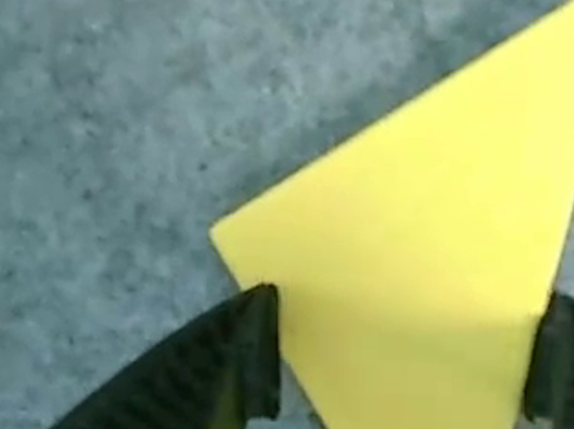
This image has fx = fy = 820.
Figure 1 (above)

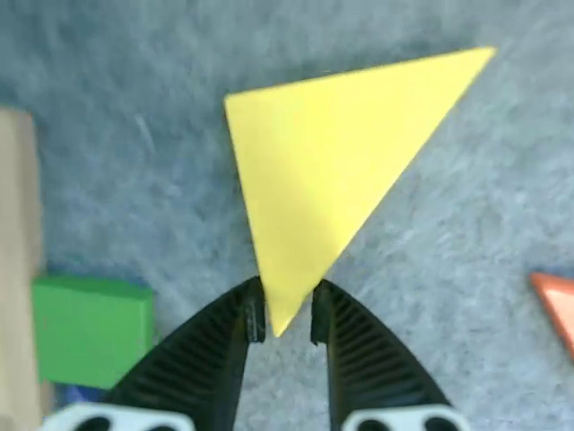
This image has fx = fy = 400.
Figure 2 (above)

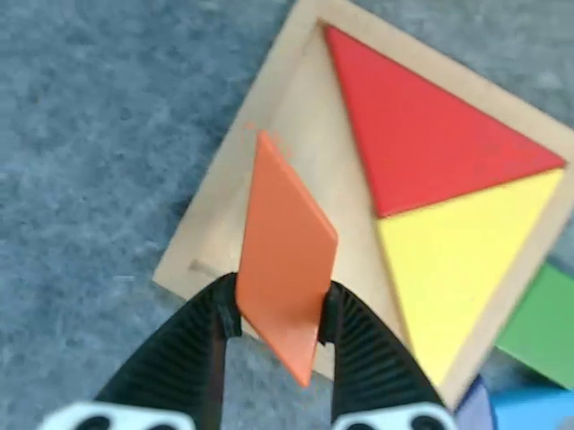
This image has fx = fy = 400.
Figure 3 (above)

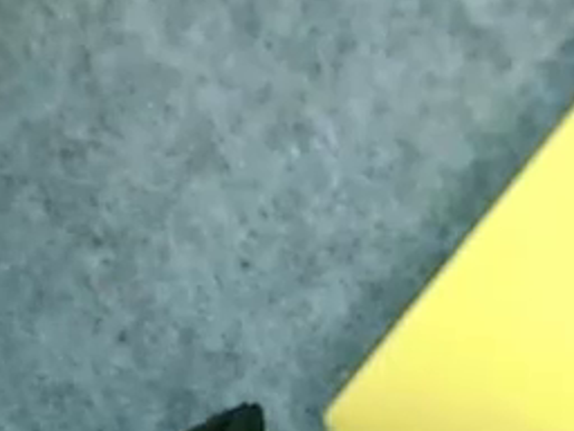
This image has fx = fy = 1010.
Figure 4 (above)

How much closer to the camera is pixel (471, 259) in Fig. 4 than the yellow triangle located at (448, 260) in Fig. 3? 0.031 m
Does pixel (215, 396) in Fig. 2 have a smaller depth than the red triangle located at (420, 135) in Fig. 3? Yep
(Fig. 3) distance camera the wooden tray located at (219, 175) 0.150 m
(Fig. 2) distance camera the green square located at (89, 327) 0.127 m
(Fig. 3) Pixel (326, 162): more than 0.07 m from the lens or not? Yep
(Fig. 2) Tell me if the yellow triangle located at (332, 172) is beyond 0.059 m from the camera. Yep
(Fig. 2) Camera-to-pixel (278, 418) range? 0.149 m
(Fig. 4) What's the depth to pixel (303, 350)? 0.127 m
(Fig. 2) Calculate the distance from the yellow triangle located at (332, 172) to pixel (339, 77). 0.025 m
